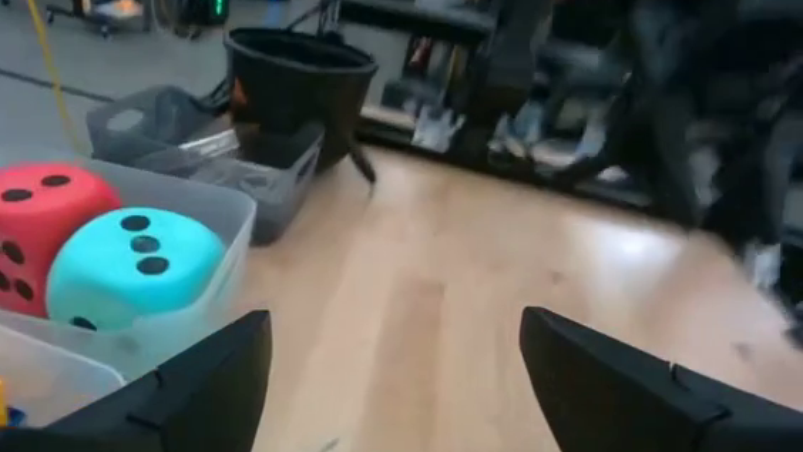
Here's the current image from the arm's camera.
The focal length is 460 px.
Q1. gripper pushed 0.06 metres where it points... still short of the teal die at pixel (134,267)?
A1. Yep.

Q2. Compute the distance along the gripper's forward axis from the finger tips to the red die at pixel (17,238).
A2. 0.160 metres.

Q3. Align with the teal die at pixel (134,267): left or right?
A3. Left.

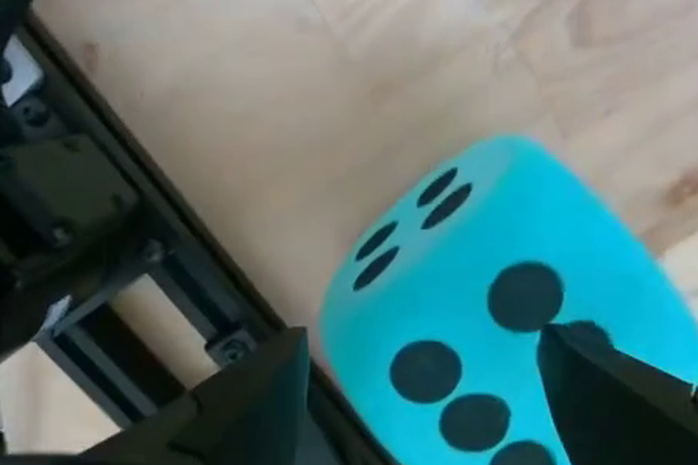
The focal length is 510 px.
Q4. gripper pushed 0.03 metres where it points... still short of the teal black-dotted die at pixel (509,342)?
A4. Nope.

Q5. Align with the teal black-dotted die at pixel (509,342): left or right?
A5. Right.

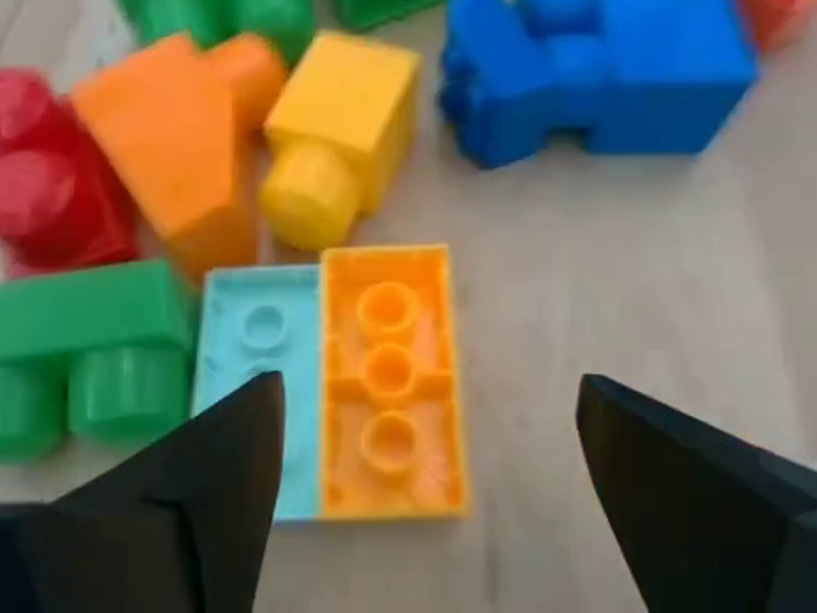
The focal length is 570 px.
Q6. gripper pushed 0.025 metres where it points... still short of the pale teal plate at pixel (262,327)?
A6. Yep.

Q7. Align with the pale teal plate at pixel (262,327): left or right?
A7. Left.

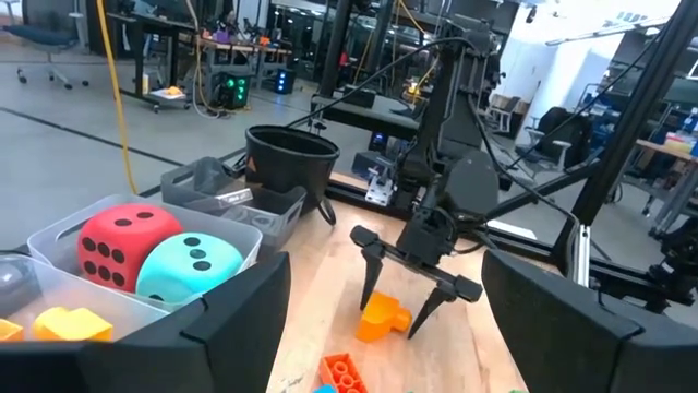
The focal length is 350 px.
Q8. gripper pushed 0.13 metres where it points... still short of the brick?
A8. Yep.

